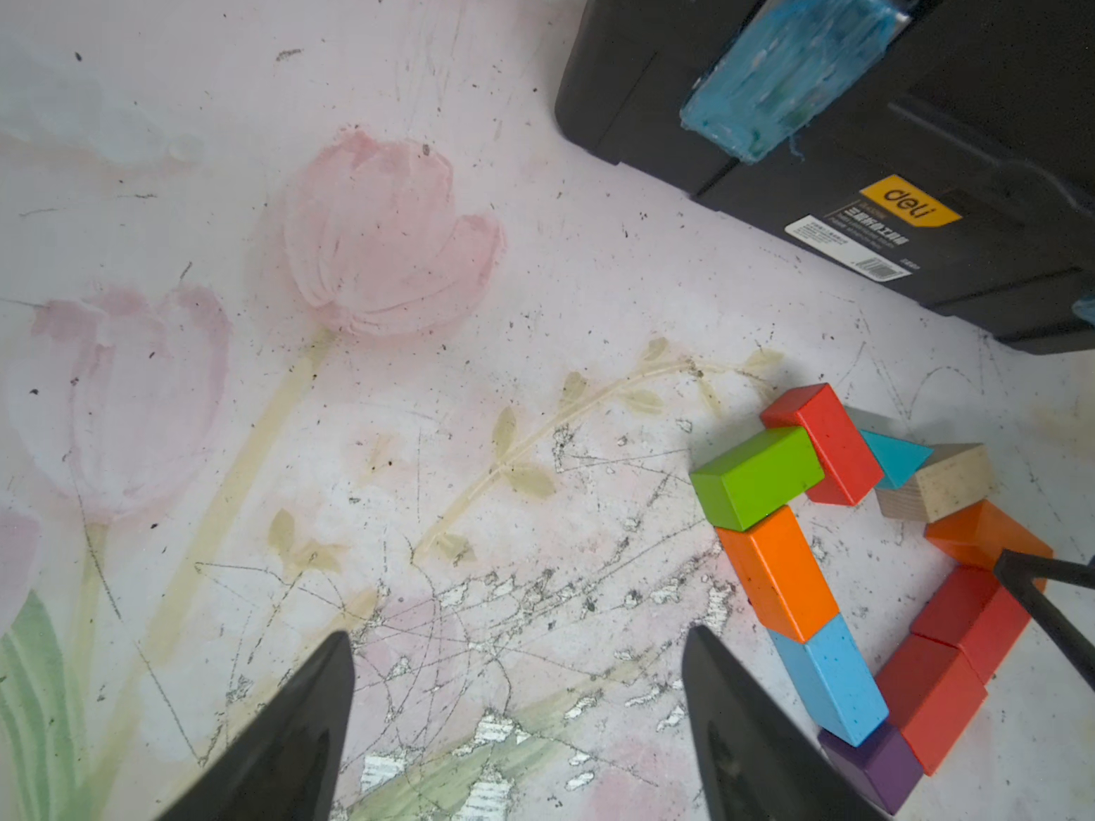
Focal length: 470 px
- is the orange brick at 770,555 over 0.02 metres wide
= Yep.
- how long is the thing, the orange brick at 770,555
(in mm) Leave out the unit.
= 61
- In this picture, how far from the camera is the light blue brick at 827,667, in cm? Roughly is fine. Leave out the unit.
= 25
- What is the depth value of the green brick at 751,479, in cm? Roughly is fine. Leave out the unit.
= 25
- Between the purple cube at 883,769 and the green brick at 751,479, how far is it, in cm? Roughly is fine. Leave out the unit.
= 15
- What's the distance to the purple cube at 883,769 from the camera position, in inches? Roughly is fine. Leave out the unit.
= 10
